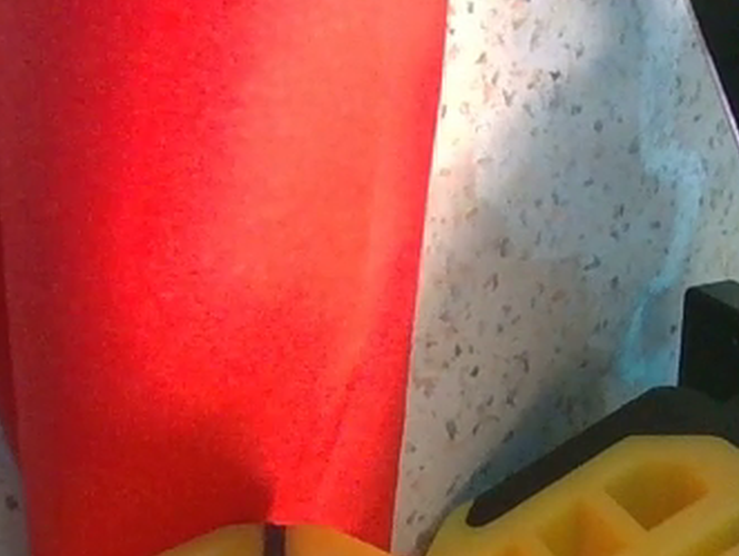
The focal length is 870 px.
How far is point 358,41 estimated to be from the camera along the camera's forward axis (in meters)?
0.085

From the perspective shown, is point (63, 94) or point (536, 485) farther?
point (536, 485)

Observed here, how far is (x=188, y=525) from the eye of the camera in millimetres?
82

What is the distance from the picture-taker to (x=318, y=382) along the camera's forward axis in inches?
3.63

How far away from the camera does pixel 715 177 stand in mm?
183

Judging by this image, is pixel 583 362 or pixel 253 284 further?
pixel 583 362

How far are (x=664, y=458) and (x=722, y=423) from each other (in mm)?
11

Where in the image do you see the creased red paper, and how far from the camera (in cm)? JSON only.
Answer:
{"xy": [199, 101], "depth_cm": 7.2}

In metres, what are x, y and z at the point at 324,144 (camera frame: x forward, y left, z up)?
(0.084, 0.004, 0.013)

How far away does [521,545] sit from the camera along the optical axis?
0.382 ft

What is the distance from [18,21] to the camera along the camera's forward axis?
6.3 cm

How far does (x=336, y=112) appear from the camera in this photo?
0.084 metres

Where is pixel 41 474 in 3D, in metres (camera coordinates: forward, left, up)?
(0.073, 0.028, -0.017)

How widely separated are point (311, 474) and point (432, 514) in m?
0.035

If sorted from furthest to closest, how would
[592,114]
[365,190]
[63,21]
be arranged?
[592,114]
[365,190]
[63,21]

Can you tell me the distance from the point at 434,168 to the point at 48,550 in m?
0.066

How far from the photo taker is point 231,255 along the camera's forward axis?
7.8 centimetres
